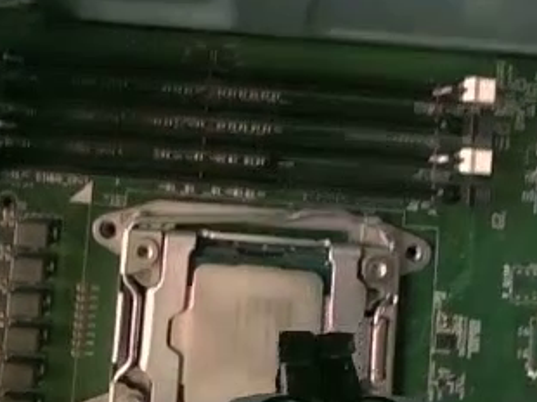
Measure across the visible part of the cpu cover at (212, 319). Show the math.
Real span ≈ 8.3 cm
Opposite edges: (113, 316), (393, 326)
Span in the image = sqrt((393 - 113)^2 + (326 - 316)^2) = 280 px
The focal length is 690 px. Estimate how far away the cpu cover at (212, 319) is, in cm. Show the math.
Distance from the camera = focal length * real span / span in the image = 690 * 8.3 / 280 = 20.5 cm
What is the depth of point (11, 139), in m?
0.208
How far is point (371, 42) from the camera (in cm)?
21.3
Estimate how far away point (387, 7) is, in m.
0.174
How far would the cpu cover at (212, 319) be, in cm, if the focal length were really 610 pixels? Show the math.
Distance from the camera = focal length * real span / span in the image = 610 * 8.3 / 280 = 18.1 cm
